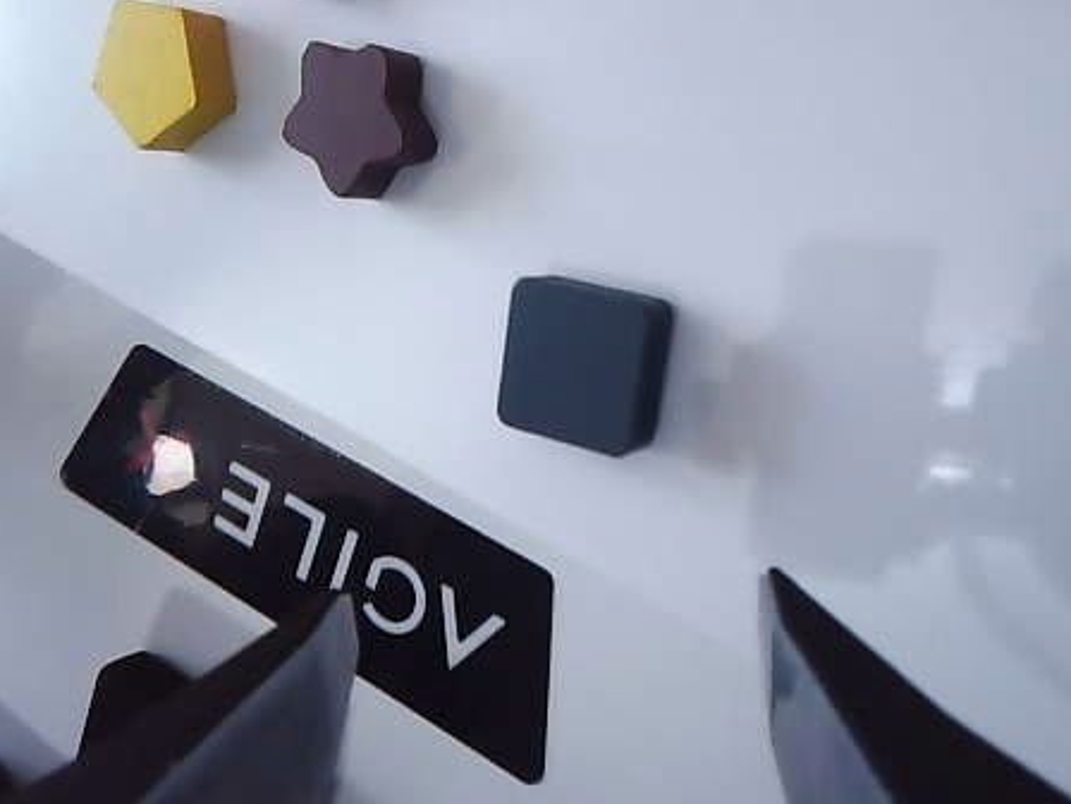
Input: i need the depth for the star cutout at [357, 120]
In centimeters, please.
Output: about 24 cm
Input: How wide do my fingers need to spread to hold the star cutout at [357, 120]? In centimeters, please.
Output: about 3 cm
